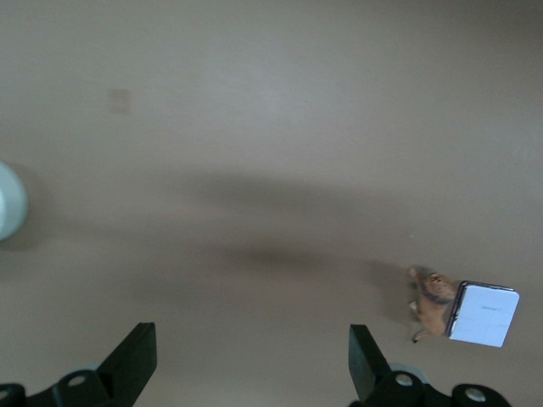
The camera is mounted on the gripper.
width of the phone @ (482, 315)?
8.3 cm.

